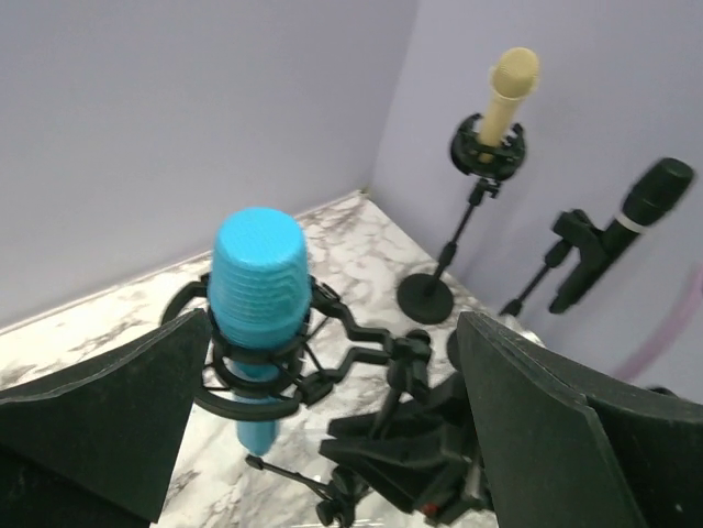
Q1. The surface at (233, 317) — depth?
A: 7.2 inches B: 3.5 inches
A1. A

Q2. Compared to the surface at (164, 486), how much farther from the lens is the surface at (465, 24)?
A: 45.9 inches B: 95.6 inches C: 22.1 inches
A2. C

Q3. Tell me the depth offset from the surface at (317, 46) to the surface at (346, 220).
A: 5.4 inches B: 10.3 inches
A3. B

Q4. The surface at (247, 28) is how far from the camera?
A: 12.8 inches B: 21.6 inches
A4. B

